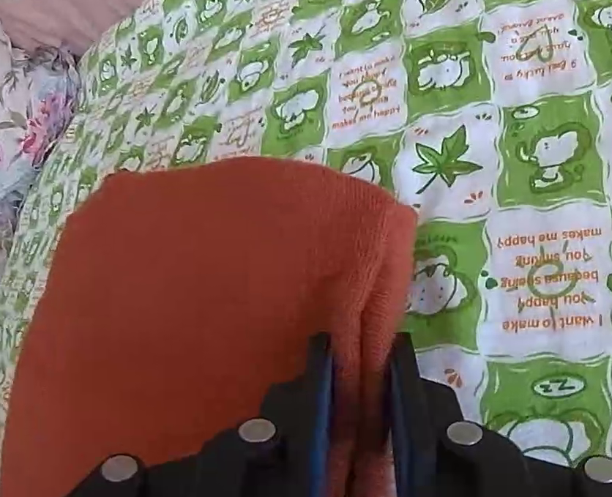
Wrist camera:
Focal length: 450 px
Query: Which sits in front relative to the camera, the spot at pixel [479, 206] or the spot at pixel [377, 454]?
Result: The spot at pixel [377, 454]
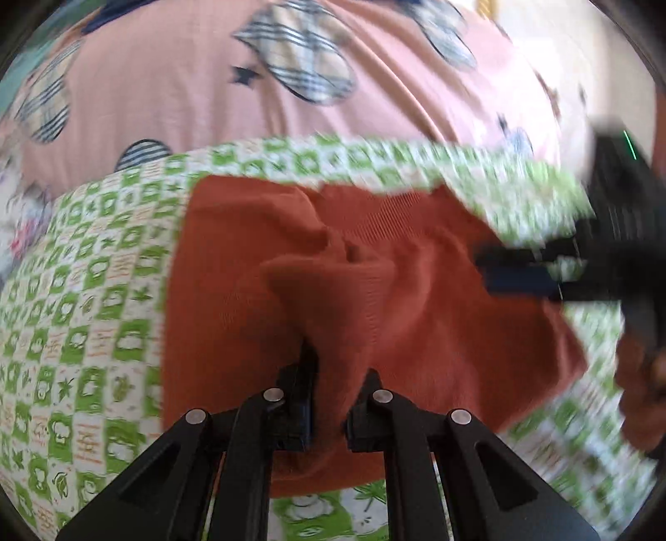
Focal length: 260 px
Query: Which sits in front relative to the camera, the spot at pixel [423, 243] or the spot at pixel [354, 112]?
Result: The spot at pixel [423, 243]
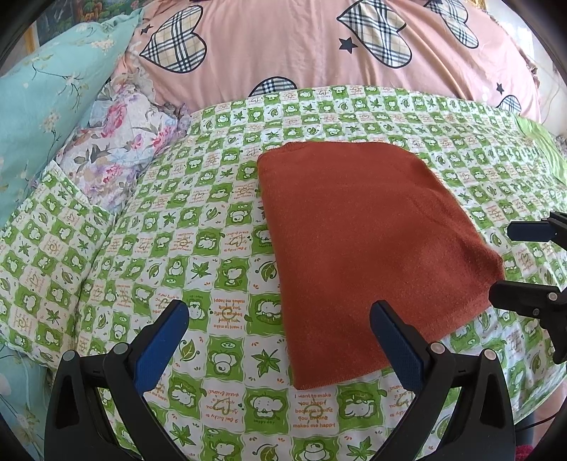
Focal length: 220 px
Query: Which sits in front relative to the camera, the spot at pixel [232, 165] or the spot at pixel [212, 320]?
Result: The spot at pixel [212, 320]
